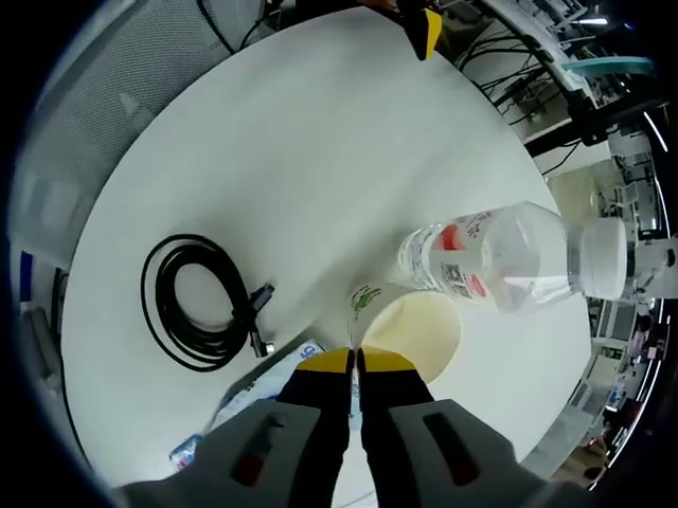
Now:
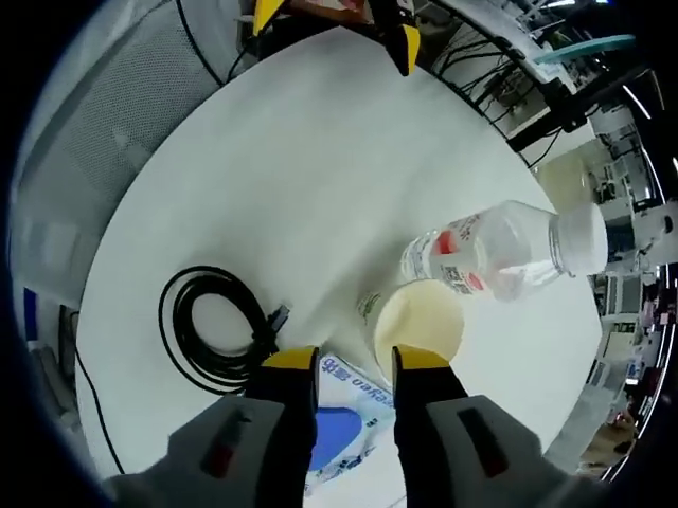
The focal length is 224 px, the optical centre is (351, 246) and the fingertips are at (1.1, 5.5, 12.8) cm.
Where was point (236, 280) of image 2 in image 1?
[221, 252]
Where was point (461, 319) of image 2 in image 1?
[458, 326]
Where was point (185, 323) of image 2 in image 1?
[168, 292]
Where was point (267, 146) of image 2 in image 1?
[272, 117]
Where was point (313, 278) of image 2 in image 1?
[303, 260]
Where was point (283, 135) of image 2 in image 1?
[290, 108]
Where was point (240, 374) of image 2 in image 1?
[216, 351]
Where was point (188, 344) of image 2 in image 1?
[168, 315]
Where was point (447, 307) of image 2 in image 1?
[445, 311]
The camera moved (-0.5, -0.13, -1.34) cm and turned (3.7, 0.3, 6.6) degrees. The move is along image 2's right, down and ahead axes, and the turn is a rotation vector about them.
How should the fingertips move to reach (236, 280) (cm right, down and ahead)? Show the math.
In image 1: (221, 252)
Lens distortion: too large to triangulate
Depth ≈ 16.9 cm
Right of the camera ≈ -9.7 cm
Down from the camera ≈ 2.9 cm
From the fingertips = (right, down, depth) − fingertips = (-9.7, 2.9, 16.9) − (1.1, 5.5, 12.8) = (-10.8, -2.6, 4.1) cm
Would closing now pinch that exact spot? no
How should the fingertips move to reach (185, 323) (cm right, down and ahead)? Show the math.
In image 1: (168, 292)
Lens distortion: too large to triangulate
Depth ≈ 15.8 cm
Right of the camera ≈ -15.6 cm
Down from the camera ≈ 7.2 cm
From the fingertips = (right, down, depth) − fingertips = (-15.6, 7.2, 15.8) − (1.1, 5.5, 12.8) = (-16.7, 1.7, 3.0) cm
Would closing now pinch that exact spot? no
